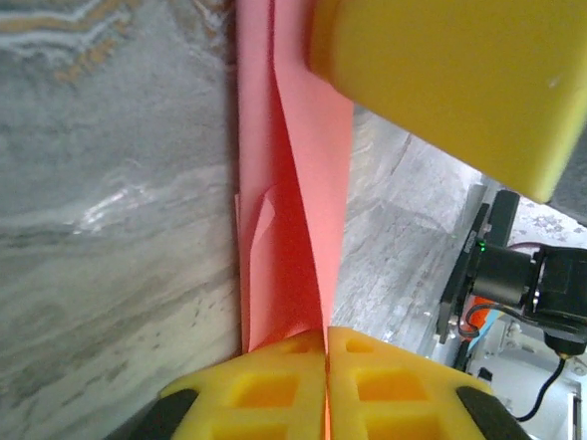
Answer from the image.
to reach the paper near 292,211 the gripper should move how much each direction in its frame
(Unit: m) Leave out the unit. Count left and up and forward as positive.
0.006, 0.037, -0.001
